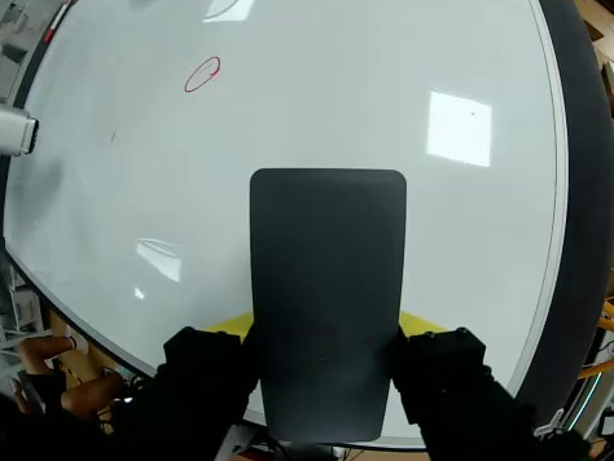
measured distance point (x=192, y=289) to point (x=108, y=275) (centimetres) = 11.9
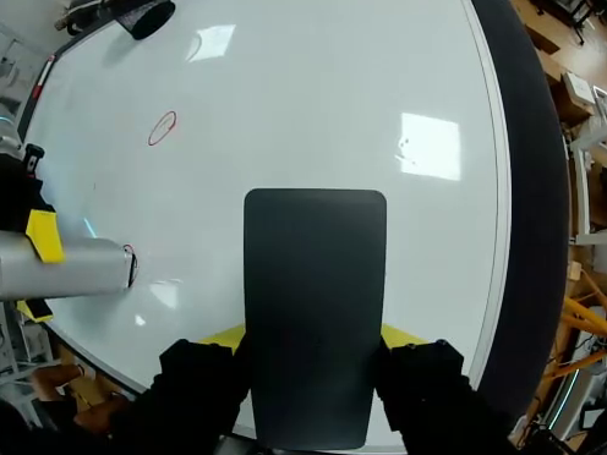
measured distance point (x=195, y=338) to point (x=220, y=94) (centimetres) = 23.7
